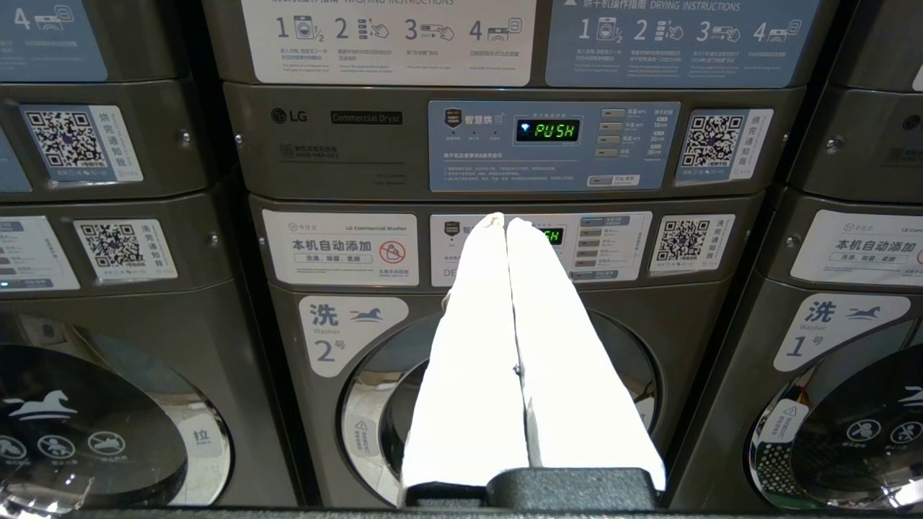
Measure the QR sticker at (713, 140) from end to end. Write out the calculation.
Actual size ≈ 6.1 cm
Opposite edges: (713, 115), (713, 166)
Size in pixels = 166 - 115 = 51 px
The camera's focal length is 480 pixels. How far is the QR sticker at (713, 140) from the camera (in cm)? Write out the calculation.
Depth = focal length × actual size / size in pixels = 480 × 6.1 / 51 = 57.4 cm
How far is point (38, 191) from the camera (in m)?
0.54
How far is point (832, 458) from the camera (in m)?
0.85
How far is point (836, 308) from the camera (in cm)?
67.5
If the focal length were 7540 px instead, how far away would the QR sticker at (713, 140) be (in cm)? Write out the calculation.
Depth = focal length × actual size / size in pixels = 7540 × 6.1 / 51 = 901.8 cm
